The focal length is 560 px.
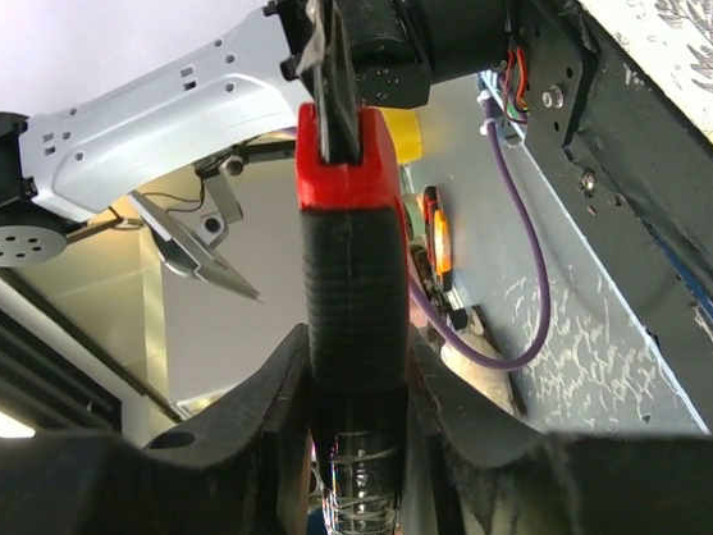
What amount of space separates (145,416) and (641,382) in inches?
178.55

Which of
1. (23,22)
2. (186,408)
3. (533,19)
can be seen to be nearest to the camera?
(533,19)

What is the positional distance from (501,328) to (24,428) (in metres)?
3.285

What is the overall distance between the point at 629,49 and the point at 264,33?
0.664ft

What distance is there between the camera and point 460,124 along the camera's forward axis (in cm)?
55.5

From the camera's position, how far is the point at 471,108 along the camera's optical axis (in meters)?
0.506

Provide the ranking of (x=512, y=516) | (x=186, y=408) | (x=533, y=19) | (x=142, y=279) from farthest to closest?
(x=142, y=279) → (x=186, y=408) → (x=533, y=19) → (x=512, y=516)

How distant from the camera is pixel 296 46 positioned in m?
0.329

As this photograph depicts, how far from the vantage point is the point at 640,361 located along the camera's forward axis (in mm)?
336

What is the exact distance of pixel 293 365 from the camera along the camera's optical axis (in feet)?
0.351

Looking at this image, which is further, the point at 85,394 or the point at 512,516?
the point at 85,394

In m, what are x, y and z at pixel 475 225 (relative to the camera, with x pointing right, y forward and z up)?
(0.129, 0.601, 0.045)

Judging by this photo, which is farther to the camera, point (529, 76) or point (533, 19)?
point (529, 76)

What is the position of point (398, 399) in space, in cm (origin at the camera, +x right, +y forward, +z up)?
(0.8, 10.5, -2.5)

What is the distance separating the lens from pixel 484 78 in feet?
1.508

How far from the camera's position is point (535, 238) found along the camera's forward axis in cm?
43.9

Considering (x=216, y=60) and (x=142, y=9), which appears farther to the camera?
(x=142, y=9)

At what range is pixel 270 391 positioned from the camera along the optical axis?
0.093m

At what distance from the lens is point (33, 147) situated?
355 millimetres

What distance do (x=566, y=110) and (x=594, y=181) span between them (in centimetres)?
4.5

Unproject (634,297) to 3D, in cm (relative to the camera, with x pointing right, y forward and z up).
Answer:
(16.2, 32.0, -1.7)

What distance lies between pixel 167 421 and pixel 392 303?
4.783 metres

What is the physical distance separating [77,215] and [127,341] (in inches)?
150.99
